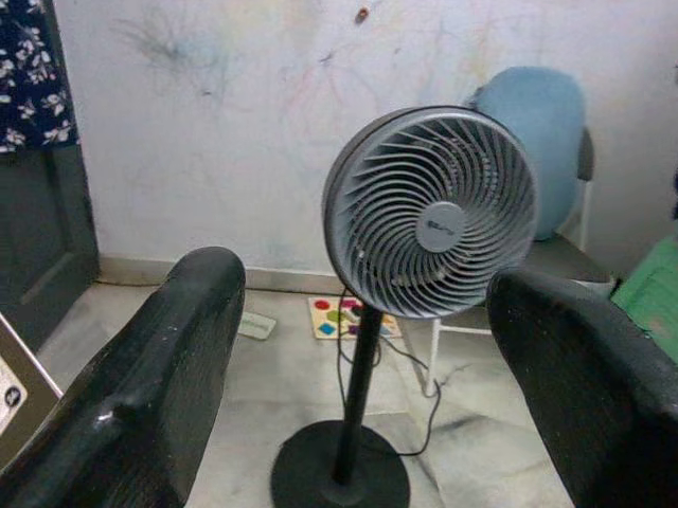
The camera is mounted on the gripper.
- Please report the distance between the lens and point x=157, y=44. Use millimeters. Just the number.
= 1061
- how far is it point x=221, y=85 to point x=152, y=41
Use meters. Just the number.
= 0.186
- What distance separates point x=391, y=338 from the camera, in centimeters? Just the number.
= 128.2
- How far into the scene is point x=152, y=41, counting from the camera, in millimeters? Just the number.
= 1057
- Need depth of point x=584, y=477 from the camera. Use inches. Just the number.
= 2.7
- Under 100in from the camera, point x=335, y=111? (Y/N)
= Y.
